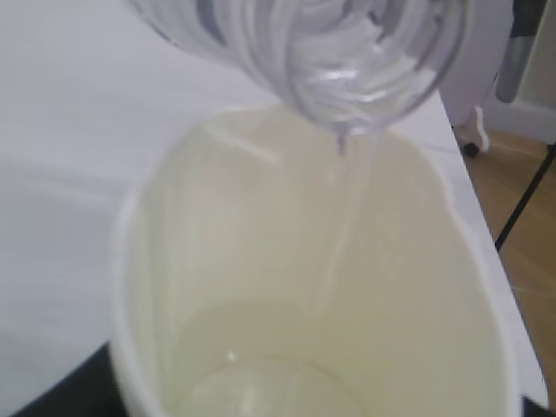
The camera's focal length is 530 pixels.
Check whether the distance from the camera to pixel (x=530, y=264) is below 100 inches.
yes
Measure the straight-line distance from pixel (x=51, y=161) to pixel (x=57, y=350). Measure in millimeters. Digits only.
124
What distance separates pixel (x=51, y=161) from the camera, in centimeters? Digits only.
28.7
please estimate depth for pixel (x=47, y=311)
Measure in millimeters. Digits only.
213
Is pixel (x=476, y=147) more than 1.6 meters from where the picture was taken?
yes
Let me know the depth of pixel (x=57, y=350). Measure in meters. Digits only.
0.200
